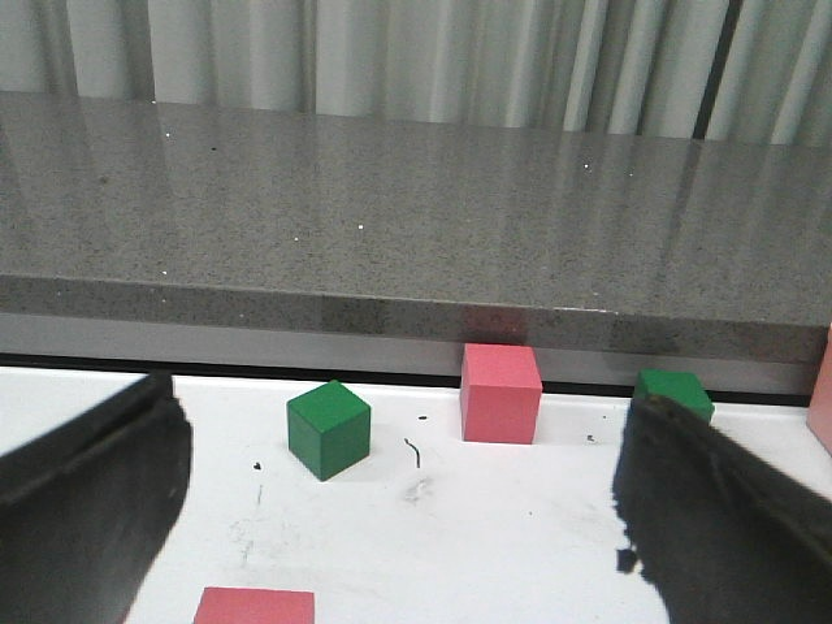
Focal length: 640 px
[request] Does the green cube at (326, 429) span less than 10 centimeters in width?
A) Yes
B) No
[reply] A)
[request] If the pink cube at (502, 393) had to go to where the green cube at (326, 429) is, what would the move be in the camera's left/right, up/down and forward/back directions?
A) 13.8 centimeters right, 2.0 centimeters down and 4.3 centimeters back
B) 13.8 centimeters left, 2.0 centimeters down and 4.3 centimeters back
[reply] B)
